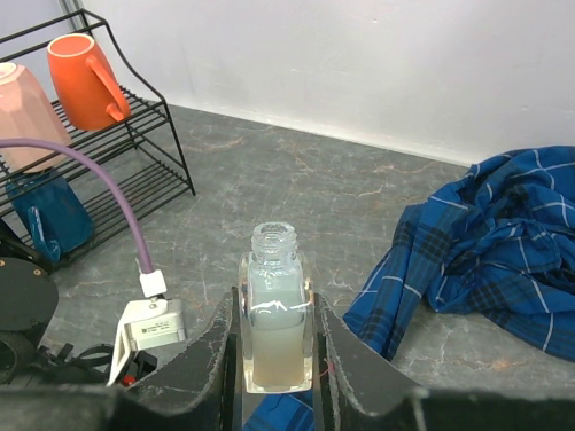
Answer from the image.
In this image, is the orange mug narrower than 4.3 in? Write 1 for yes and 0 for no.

1

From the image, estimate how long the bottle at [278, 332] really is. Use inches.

2.2 in.

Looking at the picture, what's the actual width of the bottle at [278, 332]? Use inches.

0.8 in.

